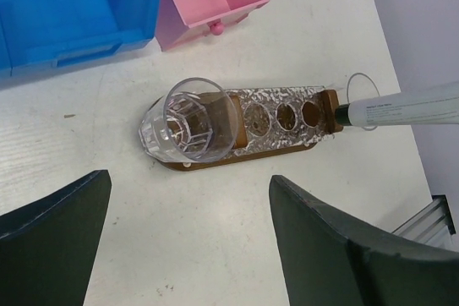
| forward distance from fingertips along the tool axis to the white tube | 150 millimeters |
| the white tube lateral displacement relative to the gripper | 237 millimeters right |
